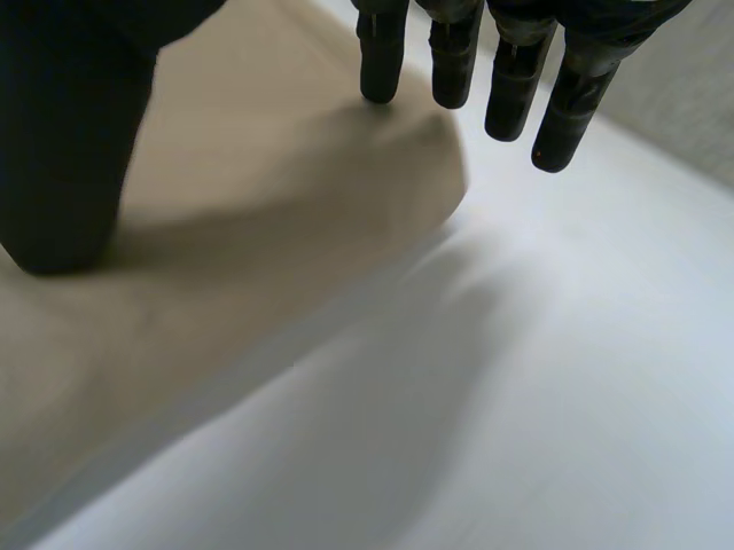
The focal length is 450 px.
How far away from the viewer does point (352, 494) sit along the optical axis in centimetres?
22.1

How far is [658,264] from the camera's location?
376 mm

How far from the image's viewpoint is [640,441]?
268 mm

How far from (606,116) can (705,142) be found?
11.0 centimetres

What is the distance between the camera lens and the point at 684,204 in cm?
44.4

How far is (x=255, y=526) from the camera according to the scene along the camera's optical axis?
0.20 meters

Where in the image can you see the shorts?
(254, 195)

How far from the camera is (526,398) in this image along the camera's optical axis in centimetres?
27.3

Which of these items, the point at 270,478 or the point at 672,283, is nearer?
the point at 270,478

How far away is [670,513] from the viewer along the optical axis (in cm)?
24.4

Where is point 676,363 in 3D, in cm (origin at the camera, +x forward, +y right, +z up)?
(31.1, 21.8, -6.4)

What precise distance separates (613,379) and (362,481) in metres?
0.18

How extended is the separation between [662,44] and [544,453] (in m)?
0.49

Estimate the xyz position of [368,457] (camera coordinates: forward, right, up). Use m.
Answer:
(0.233, 0.003, -0.097)

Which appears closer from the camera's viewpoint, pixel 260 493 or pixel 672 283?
pixel 260 493

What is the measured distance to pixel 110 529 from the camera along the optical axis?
19.3 centimetres

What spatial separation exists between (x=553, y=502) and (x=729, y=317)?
0.24 meters
